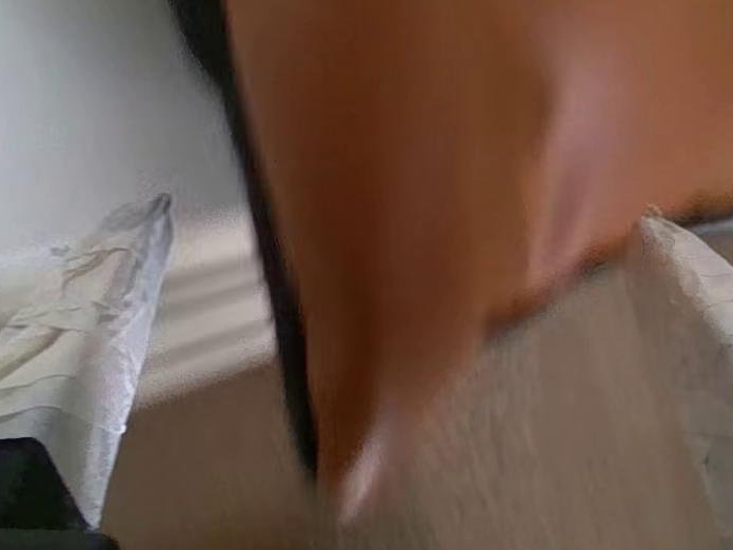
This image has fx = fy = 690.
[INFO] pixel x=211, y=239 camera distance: 18.0 centimetres
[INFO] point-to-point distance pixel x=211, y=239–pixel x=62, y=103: 4.9 centimetres
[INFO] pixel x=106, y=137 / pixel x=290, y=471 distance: 61.7 centimetres
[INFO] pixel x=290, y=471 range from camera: 73.0 centimetres
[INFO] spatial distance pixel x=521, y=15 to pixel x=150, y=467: 60.0 centimetres
